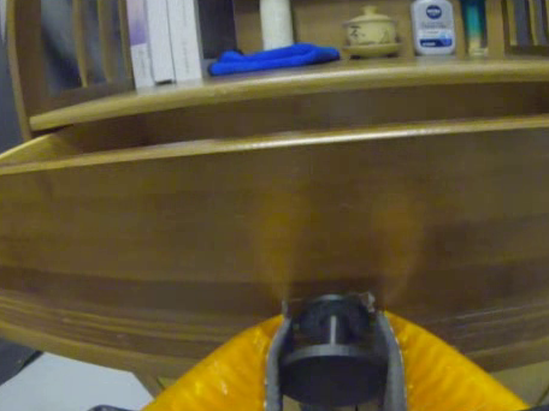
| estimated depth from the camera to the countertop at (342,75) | 23 centimeters. |
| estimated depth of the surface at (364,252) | 14 centimeters. |
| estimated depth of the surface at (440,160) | 12 centimeters. |
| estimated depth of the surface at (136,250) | 16 centimeters. |
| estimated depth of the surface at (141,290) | 17 centimeters. |
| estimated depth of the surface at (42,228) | 17 centimeters. |
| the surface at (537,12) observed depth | 34 centimeters. |
